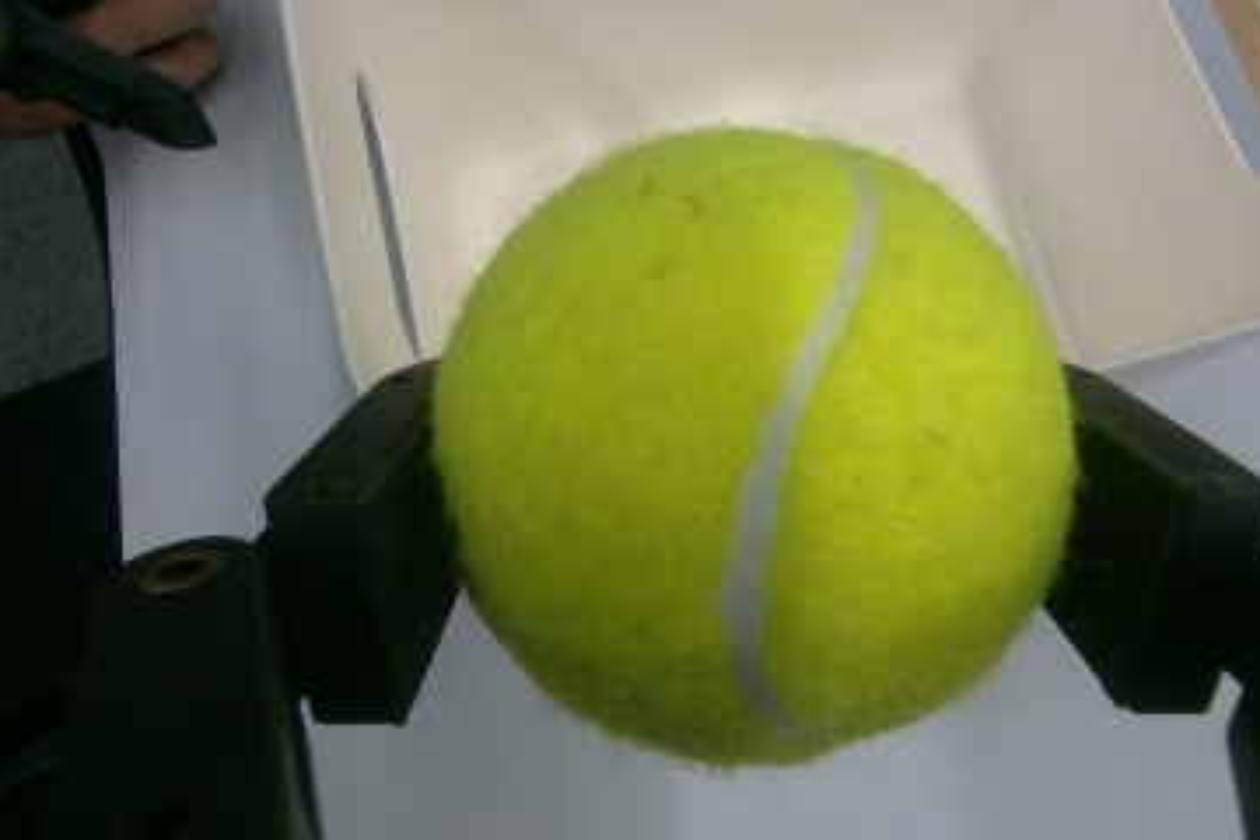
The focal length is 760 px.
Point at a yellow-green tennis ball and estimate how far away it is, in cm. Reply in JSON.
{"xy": [750, 449], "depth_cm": 6.0}
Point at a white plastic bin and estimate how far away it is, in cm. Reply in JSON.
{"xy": [1072, 159], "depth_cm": 29.3}
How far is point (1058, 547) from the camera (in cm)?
7.3
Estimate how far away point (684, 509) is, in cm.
6.1
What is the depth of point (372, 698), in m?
0.076
